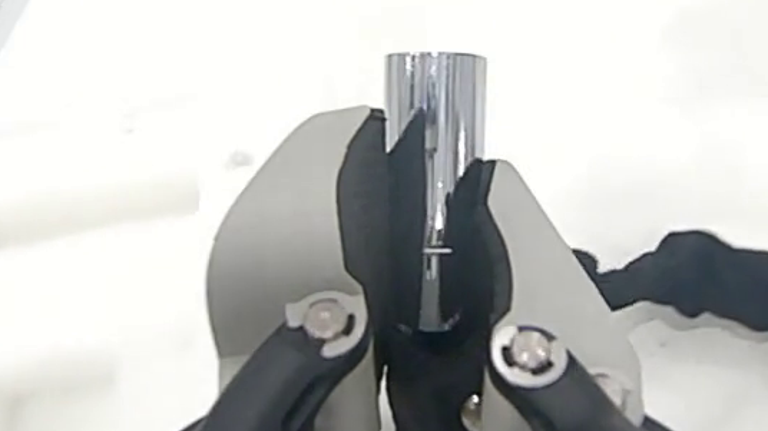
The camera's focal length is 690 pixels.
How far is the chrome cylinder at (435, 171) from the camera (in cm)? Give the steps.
Actual size ≈ 5.0 cm
Edge pixels: (435, 50), (435, 330)
Size in pixels = 330 - 50 = 280 px
Distance = focal length · actual size / size in pixels = 690 · 5.0 / 280 = 12.3 cm
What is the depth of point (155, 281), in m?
0.24
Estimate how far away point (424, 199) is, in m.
0.12
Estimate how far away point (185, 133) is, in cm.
27.5
